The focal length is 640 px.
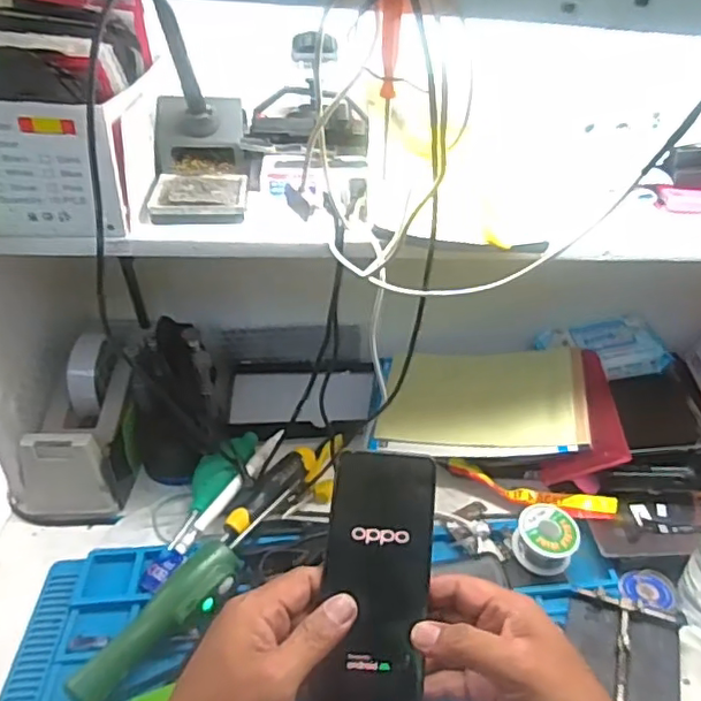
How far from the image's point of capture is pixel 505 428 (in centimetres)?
63.9

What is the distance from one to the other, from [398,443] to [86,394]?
0.299 m

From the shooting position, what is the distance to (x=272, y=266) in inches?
28.17

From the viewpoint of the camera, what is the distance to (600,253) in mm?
501

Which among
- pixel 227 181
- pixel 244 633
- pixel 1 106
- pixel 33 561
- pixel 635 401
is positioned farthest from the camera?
pixel 635 401

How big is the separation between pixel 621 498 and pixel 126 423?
483 millimetres

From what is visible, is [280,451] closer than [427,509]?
No

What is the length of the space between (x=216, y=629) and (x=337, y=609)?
2.84 inches

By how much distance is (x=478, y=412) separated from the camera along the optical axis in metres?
0.660

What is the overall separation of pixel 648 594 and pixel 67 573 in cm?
49.1

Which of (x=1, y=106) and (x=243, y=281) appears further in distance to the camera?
(x=243, y=281)

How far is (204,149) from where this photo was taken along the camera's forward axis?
57.9 centimetres

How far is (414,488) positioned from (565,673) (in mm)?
148

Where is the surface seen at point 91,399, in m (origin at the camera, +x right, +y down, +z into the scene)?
(-0.239, 0.045, 0.649)

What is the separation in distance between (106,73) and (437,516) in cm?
44.6

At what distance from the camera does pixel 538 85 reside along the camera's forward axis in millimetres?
532

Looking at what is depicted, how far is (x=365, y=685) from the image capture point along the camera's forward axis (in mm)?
429

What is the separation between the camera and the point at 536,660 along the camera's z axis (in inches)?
14.40

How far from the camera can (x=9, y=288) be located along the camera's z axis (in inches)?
22.59

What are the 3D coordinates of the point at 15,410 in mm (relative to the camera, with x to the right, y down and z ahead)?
(-276, 49, 586)

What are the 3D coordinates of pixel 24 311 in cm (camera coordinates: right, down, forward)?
(-27.5, -3.5, 59.5)

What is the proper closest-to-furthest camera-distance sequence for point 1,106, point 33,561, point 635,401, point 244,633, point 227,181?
point 244,633 → point 1,106 → point 227,181 → point 33,561 → point 635,401

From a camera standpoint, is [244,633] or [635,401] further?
[635,401]
